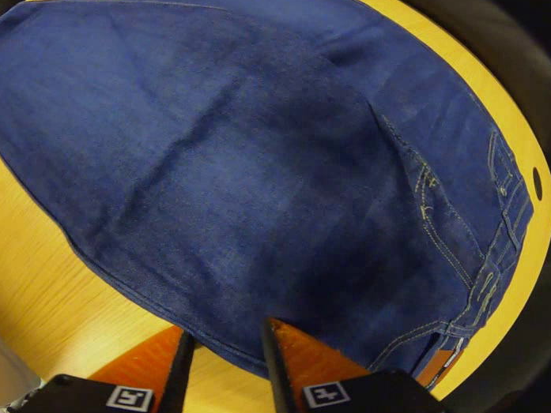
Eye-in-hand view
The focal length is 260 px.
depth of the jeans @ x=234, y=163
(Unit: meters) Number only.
0.126
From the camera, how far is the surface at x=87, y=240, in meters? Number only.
0.105
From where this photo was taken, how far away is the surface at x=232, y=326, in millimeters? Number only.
116
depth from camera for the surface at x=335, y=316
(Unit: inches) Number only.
5.0
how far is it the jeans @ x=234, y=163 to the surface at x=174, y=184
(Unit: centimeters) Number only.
3.3
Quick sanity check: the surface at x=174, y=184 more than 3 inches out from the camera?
yes
